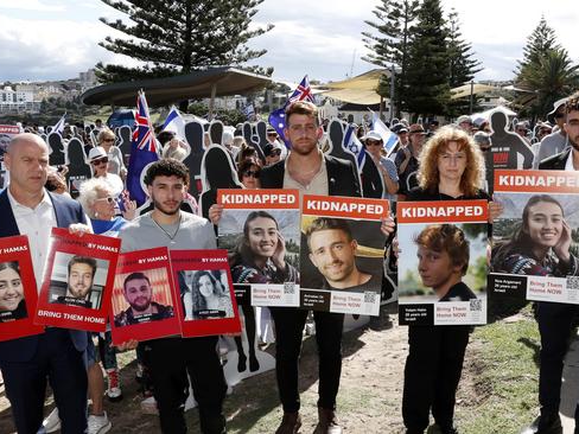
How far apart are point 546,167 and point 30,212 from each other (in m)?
3.10

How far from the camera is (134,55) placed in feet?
121

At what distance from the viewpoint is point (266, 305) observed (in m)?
3.58

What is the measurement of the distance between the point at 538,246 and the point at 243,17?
3680 cm

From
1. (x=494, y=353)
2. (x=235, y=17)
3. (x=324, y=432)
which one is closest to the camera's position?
(x=324, y=432)

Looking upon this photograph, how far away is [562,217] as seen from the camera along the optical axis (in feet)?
10.6

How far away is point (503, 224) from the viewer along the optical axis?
3.31 m

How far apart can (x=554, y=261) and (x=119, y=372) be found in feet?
13.7

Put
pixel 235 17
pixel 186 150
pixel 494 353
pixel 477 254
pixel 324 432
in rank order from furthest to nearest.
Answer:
pixel 235 17, pixel 186 150, pixel 494 353, pixel 324 432, pixel 477 254

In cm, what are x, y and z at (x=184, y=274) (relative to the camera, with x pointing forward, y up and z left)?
(329, -32, 58)

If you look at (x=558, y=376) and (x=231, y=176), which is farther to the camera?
(x=231, y=176)

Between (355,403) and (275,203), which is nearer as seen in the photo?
(275,203)

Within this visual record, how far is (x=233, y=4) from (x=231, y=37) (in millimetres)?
1971

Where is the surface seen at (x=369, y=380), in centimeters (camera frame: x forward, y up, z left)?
(518, -144, -71)

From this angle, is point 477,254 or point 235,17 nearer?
point 477,254

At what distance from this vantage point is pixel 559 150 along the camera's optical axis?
6.92 m

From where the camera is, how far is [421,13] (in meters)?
46.8

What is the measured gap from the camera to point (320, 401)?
405 centimetres

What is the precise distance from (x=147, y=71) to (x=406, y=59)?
21.6 m

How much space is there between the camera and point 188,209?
5198mm

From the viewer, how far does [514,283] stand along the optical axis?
3362mm

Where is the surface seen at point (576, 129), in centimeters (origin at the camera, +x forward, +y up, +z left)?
(349, 52, -172)

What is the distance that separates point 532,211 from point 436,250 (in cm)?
57
